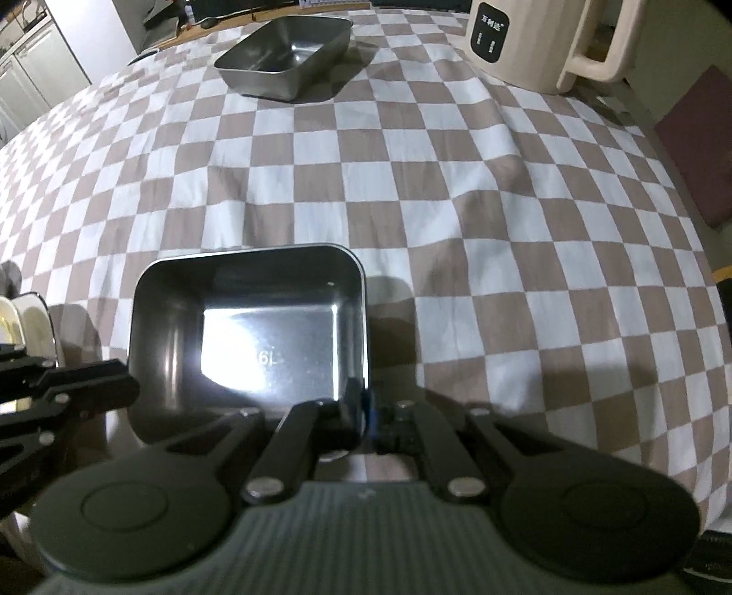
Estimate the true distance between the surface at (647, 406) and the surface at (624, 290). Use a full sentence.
A straight line from the surface at (647, 406) to the surface at (624, 290) would be 9.3 centimetres long.
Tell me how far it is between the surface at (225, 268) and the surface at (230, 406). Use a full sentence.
The direct distance between the surface at (225, 268) and the surface at (230, 406) works out to 7.9 centimetres.
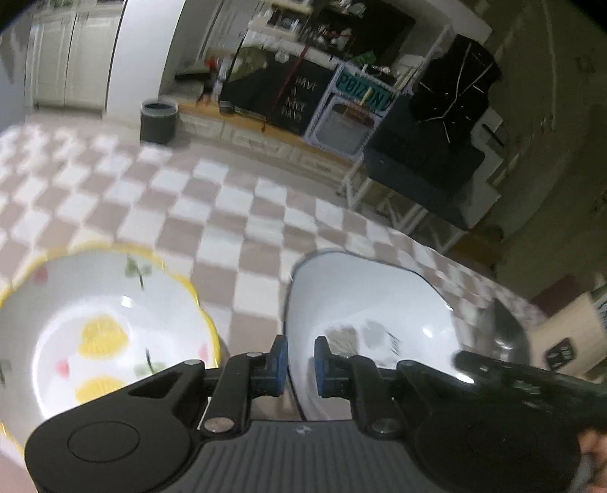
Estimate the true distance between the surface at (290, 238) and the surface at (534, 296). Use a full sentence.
A straight line from the surface at (290, 238) to the surface at (534, 296) would be 271.5 centimetres long.
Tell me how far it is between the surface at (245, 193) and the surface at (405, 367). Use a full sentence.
The direct distance between the surface at (245, 193) and the surface at (405, 367) works out to 26.5 centimetres.
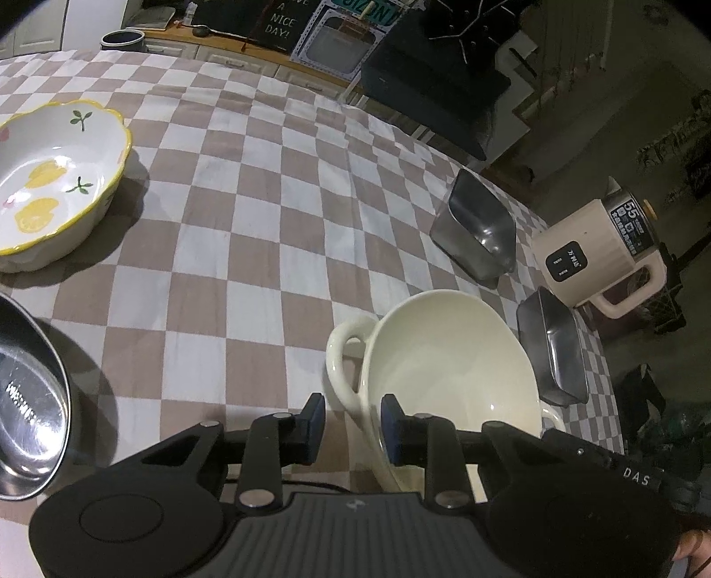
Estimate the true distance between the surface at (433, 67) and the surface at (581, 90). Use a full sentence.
A straight line from the surface at (433, 67) to the surface at (581, 90) would be 125.1 centimetres long.
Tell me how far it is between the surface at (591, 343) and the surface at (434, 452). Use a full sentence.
The direct distance between the surface at (591, 343) and the surface at (434, 452) works out to 60.4 centimetres.
